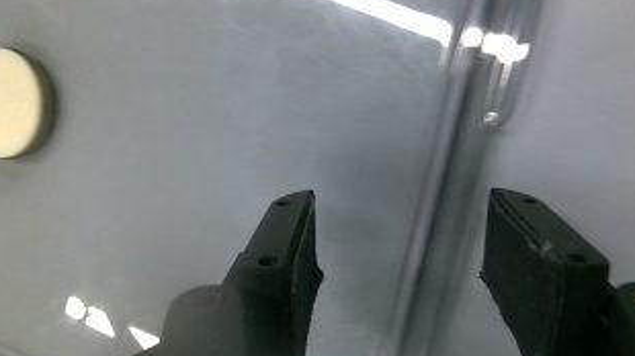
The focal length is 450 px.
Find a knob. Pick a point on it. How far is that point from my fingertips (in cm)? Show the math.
Where the fingertips would meet: at (397, 223), depth: about 11.2 cm
Knob: at (3, 103), depth: about 14.0 cm
Ahead = object depth - fingertip depth = 14.0 - 11.2 = 2.8 cm
Right of the fingertips: about -12.3 cm
Down from the fingertips: about -3.7 cm
Distance = sqrt(ahead^2 + right^2 + down^2) = sqrt(2.8^2 + (-12.3)^2 + (-3.7)^2) = 13.1 cm
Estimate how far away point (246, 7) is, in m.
0.120
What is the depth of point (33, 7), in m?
0.140
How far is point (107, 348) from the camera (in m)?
0.144
